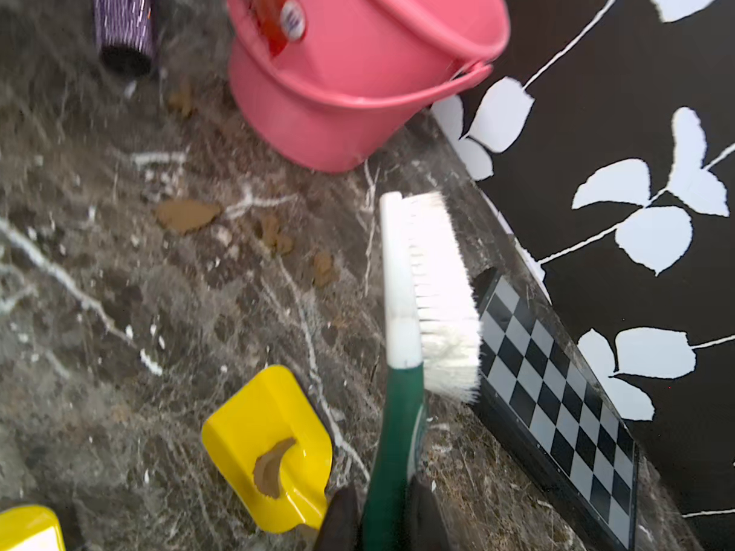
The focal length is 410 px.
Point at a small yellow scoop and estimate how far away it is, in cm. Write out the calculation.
Position in the image: (269, 433)
Edges: (233, 490), (323, 426)
Size in the image = √((323 − 233)² + (490 − 426)²) = 110 px
Real size ≈ 6.7 cm
Depth = focal length × real size / size in the image = 410 × 6.7 / 110 = 25.0 cm
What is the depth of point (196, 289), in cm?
28.6
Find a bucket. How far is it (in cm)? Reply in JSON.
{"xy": [366, 26], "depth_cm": 26.1}
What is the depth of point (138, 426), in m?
0.24
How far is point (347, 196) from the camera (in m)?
0.41
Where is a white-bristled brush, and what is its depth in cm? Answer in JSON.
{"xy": [428, 290], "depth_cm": 12.6}
